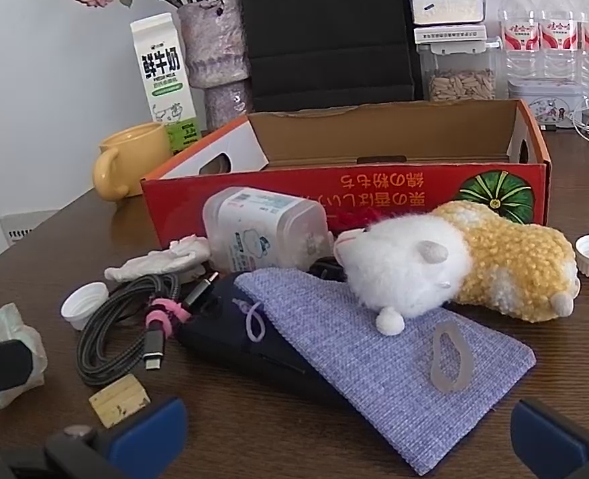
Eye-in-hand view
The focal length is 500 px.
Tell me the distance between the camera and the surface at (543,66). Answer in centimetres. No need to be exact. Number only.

66

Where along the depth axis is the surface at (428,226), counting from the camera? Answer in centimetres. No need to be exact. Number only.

25

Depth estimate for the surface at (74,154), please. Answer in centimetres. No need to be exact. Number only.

112

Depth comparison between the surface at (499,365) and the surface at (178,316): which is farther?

surface at (178,316)

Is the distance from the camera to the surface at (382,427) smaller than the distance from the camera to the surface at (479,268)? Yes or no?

yes

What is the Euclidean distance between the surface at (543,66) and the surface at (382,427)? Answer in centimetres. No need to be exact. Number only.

66

